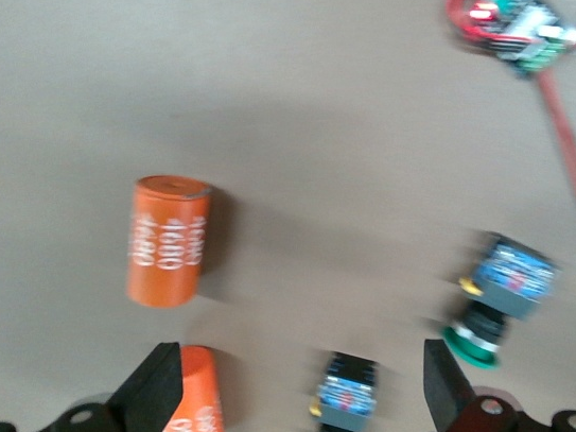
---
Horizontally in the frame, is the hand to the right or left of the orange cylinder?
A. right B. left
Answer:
A
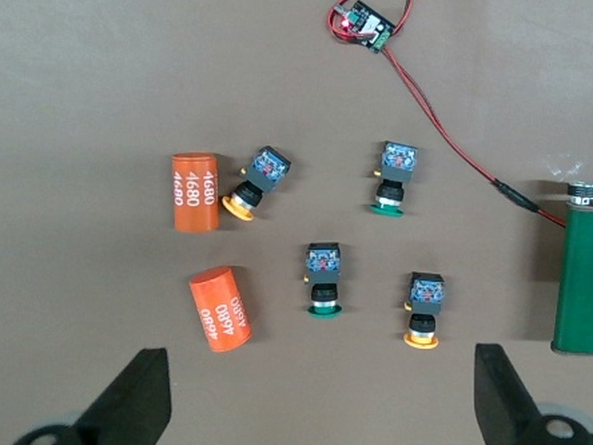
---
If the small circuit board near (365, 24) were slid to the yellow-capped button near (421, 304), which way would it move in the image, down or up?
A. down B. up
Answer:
A
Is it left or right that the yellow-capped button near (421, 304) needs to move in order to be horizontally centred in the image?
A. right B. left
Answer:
B
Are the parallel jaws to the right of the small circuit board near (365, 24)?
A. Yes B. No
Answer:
B
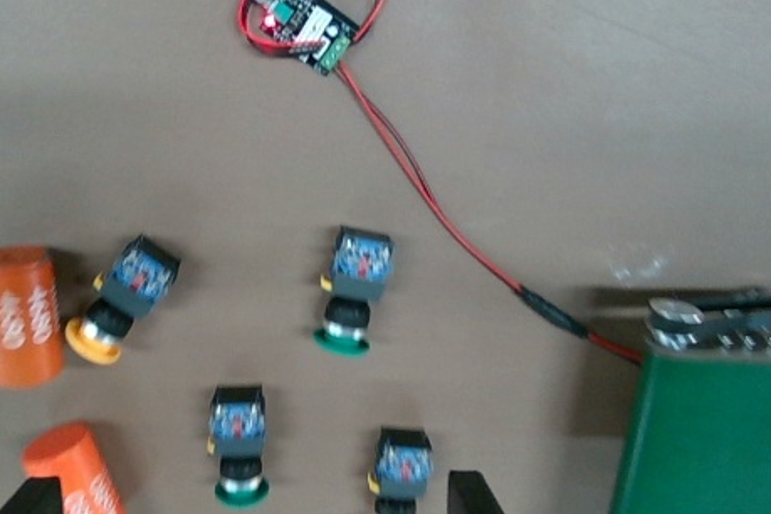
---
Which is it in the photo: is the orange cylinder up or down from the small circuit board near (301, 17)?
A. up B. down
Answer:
B
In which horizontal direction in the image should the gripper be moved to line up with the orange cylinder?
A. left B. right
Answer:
A
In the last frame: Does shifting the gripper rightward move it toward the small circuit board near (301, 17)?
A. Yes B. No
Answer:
A
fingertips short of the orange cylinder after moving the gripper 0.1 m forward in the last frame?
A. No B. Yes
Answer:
B
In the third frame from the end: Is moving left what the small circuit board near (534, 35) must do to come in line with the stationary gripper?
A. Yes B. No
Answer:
A
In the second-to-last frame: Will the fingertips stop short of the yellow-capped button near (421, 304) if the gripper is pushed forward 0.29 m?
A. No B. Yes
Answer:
B
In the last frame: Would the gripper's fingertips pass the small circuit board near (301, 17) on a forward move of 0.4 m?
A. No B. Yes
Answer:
B
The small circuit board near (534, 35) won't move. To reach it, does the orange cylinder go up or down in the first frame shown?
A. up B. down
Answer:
A
